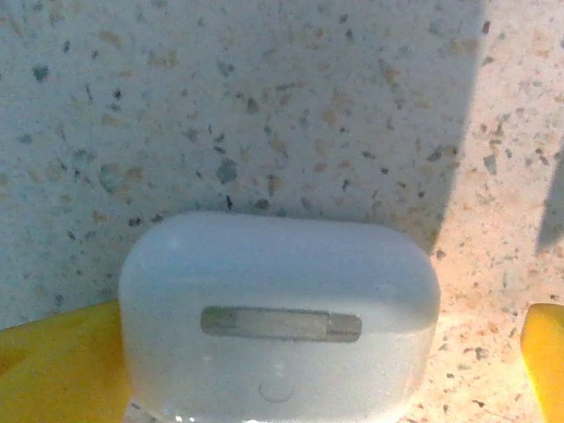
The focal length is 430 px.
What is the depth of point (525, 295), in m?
0.10
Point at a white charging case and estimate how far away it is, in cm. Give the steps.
Position in the image: (265, 323)
Endpoints: (122, 317), (432, 332)
Span in the image = √((432 - 122)² + (332 - 317)²) = 310 px
Actual span ≈ 5.5 cm
Depth = focal length · actual span / span in the image = 430 · 5.5 / 310 = 7.6 cm
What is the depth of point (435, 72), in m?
0.08
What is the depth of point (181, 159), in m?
0.09
